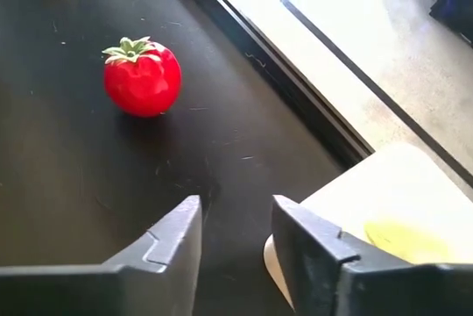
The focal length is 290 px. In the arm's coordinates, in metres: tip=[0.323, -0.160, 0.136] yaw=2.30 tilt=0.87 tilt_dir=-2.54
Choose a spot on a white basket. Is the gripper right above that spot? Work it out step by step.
White basket: pixel (384, 211)
Going straight down, the gripper lands at: (200, 265)
Error right in the image ≈ 0.166 m
Error up in the image ≈ 0.050 m
Image right, in the arm's axes = (cos(yaw), sin(yaw)) = (cos(2.30), sin(2.30)) = (-0.666, 0.746)
Image up, in the arm's axes = (-sin(yaw), cos(yaw)) = (-0.746, -0.666)
Move = error right * image right + error up * image up = 0.166 * (-0.666, 0.746) + 0.050 * (-0.746, -0.666) = (-0.148, 0.091) m
New position = tip + move = (0.323, -0.160) + (-0.148, 0.091) = (0.175, -0.069) m
Distance to move = sqrt((-0.148)^2 + 0.091^2) = 0.174 m
Lined up (within 0.02 m)? 0.174 >= 0.02, so no
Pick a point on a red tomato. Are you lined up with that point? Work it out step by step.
Red tomato: pixel (142, 76)
Going straight down, the gripper lands at: (200, 265)
Error right in the image ≈ -0.060 m
Error up in the image ≈ 0.138 m
Image right, in the arm's axes = (cos(yaw), sin(yaw)) = (cos(2.30), sin(2.30)) = (-0.666, 0.746)
Image up, in the arm's axes = (-sin(yaw), cos(yaw)) = (-0.746, -0.666)
Move = error right * image right + error up * image up = -0.060 * (-0.666, 0.746) + 0.138 * (-0.746, -0.666) = (-0.063, -0.137) m
New position = tip + move = (0.323, -0.160) + (-0.063, -0.137) = (0.260, -0.297) m
Distance to move = sqrt((-0.063)^2 + (-0.137)^2) = 0.151 m
Lined up (within 0.02 m)? 0.151 >= 0.02, so no
